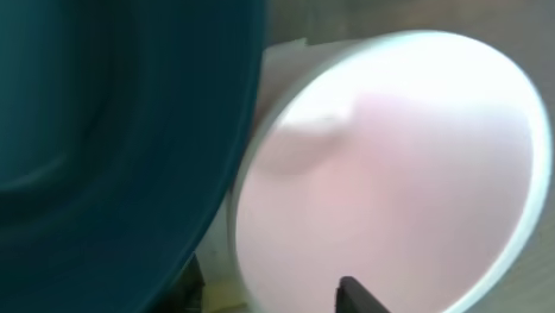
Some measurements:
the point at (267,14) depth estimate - 166 mm
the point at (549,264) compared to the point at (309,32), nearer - the point at (309,32)
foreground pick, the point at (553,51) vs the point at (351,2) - the point at (351,2)
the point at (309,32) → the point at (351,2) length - 24 mm
